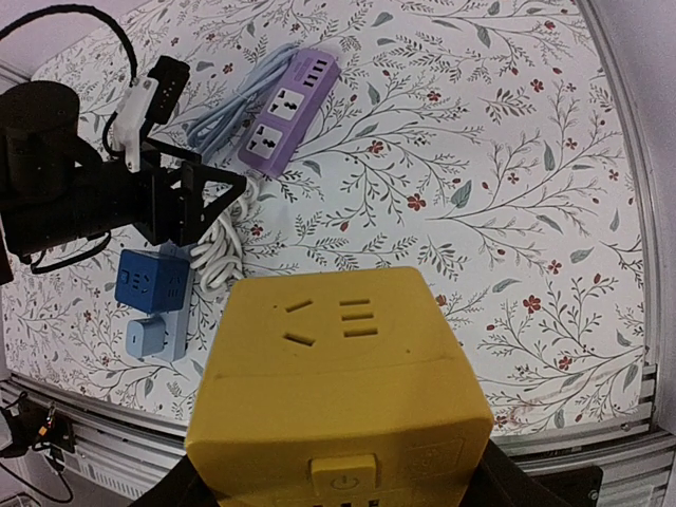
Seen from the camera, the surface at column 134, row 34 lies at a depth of 0.497m.
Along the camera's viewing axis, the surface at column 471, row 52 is 0.366m out.
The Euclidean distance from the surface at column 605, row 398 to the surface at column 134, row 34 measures 0.890m.
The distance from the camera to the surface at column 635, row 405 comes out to 0.292m.
